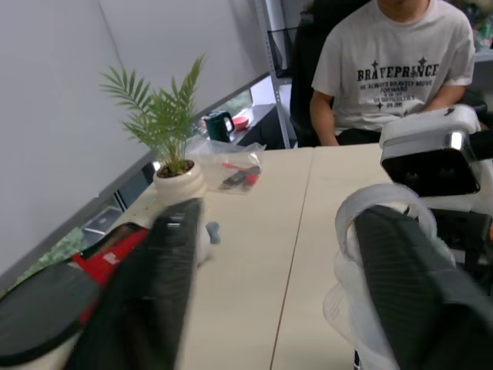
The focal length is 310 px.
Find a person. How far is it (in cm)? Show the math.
Location: (392, 68)
Edge pixels: (316, 72), (472, 72)
Size in pixels = 472 - 316 = 156 px
Real size ≈ 51.7 cm
Distance = focal length · real size / size in pixels = 310 · 51.7 / 156 = 102.7 cm
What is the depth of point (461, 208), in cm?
17.3
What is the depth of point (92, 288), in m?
0.438
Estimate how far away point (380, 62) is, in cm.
100.1
